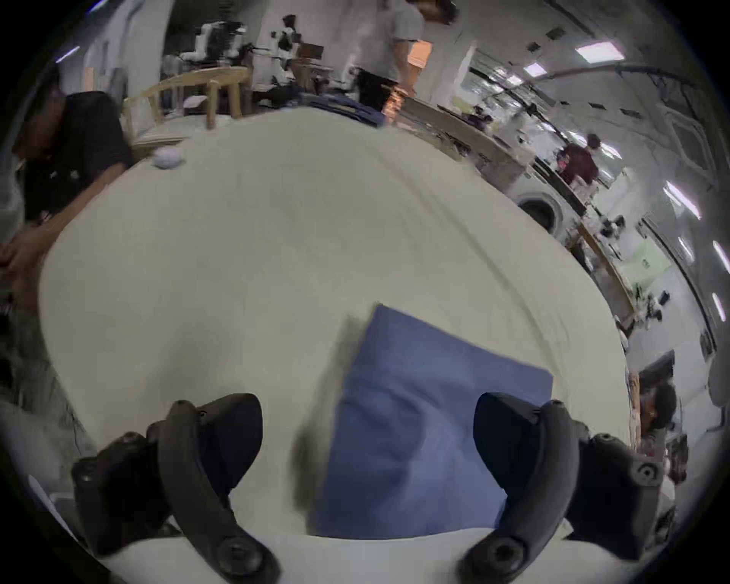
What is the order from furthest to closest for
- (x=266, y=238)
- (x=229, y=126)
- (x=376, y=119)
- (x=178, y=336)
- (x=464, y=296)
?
(x=376, y=119)
(x=229, y=126)
(x=464, y=296)
(x=266, y=238)
(x=178, y=336)

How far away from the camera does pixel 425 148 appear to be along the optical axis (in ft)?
2.152

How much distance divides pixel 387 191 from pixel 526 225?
2.100 feet

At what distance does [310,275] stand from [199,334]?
0.109 meters

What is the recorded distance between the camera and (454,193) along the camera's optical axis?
0.448 metres

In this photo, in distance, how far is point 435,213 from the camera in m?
0.338

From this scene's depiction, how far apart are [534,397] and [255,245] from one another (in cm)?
37.1

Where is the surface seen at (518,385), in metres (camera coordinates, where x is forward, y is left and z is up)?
(0.202, -0.184, -0.112)

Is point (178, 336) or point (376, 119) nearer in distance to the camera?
point (178, 336)

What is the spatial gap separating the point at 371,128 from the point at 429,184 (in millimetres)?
348

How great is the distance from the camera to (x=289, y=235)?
0.209 metres

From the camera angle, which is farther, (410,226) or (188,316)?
(410,226)

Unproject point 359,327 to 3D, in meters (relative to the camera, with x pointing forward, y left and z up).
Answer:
(0.182, 0.005, -0.029)

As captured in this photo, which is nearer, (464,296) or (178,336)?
(178,336)

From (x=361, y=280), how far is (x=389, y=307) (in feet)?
0.124

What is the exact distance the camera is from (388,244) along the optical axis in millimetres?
251

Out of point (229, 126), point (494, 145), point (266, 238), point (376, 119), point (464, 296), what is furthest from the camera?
point (494, 145)

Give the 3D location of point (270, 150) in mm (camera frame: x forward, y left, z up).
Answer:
(294, 162, 242)

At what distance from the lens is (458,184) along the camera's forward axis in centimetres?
51.8

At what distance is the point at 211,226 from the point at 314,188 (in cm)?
14.3

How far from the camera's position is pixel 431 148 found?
0.714 metres

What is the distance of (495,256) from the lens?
0.344 meters

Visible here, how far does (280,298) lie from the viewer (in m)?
0.172
